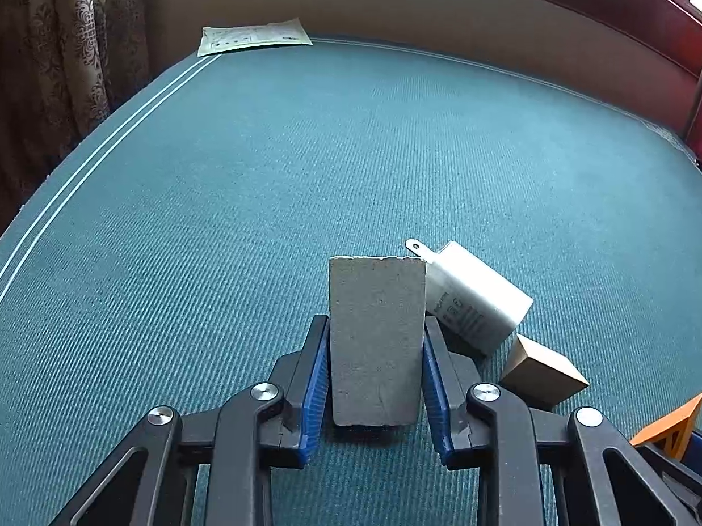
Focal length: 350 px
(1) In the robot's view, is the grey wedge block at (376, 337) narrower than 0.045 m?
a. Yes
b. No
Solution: a. Yes
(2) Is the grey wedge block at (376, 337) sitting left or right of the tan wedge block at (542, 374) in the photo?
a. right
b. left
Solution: b. left
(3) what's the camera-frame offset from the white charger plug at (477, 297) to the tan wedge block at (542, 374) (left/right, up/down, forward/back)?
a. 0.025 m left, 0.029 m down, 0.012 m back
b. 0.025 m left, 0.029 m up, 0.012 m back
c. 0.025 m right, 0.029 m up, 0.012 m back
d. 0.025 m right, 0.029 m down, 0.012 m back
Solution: d. 0.025 m right, 0.029 m down, 0.012 m back
